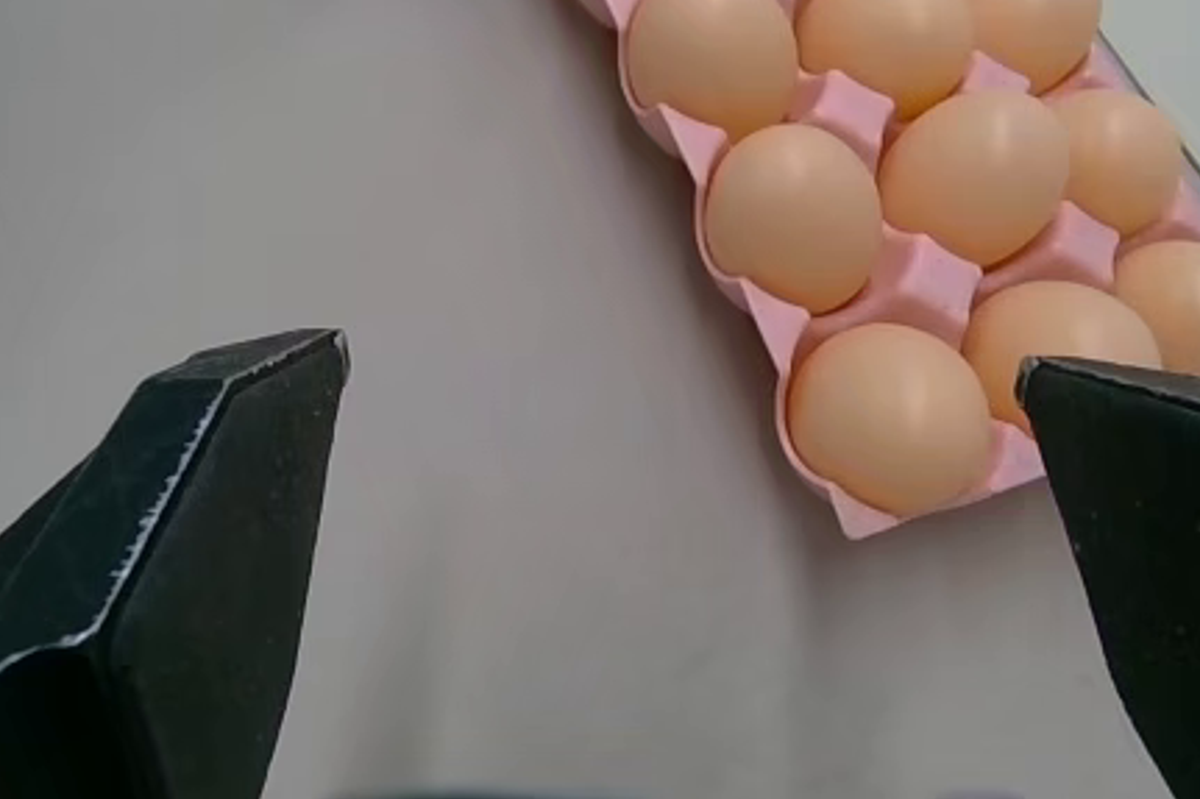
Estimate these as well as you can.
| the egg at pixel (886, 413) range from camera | 21.6 cm |
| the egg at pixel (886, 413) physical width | 4.2 cm |
